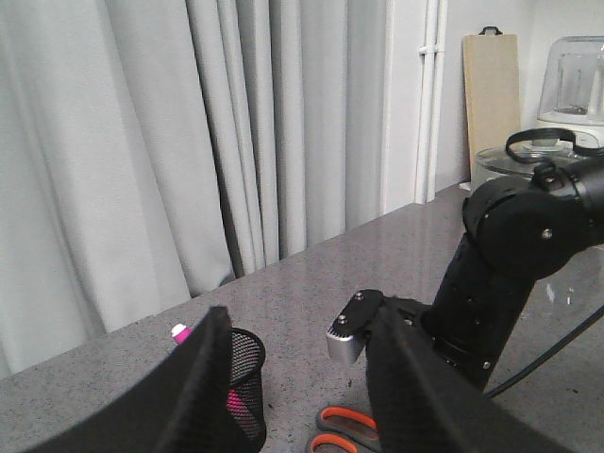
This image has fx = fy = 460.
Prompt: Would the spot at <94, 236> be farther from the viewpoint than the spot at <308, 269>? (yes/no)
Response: No.

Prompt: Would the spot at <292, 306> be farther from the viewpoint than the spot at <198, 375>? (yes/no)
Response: Yes.

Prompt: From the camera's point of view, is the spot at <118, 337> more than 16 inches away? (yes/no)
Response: Yes.

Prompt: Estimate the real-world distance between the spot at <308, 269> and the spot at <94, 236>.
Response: 14 inches.

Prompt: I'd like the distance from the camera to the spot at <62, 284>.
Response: 23 inches.

